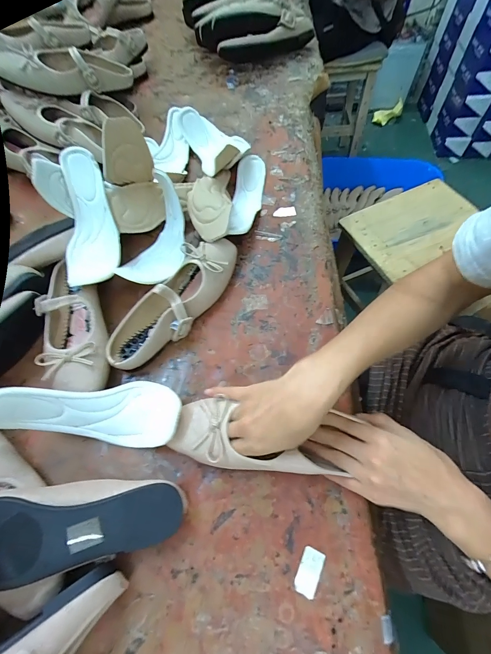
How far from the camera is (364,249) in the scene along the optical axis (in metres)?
0.744

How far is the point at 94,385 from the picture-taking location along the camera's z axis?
380mm

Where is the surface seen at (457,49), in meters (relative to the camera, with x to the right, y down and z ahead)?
(0.934, -1.222, 1.315)

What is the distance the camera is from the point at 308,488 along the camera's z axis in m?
0.346

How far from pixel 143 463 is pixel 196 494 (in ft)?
0.254

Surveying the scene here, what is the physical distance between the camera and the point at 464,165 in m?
1.554

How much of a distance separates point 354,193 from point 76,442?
1.438 metres

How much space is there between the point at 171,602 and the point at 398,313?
1.238 ft

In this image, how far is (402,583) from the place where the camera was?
408mm

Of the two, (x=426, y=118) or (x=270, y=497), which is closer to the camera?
(x=270, y=497)

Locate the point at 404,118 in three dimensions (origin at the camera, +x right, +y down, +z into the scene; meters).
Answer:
(0.888, -1.166, 1.674)

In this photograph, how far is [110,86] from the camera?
25.25 inches

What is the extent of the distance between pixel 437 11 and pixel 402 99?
13.85 inches

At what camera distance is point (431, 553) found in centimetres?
36.1

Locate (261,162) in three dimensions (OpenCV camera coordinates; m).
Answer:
(0.030, -0.320, 0.582)

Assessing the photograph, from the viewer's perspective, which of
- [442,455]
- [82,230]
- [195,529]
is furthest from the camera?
[82,230]

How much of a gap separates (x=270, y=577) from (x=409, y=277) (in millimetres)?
354

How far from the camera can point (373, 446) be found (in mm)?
306

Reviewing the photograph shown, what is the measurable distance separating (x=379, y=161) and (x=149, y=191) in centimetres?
119.2

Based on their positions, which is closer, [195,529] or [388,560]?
[195,529]

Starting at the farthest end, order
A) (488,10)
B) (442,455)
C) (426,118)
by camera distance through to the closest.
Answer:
(426,118), (488,10), (442,455)

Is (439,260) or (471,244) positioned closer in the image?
(471,244)

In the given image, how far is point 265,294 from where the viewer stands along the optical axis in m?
0.467
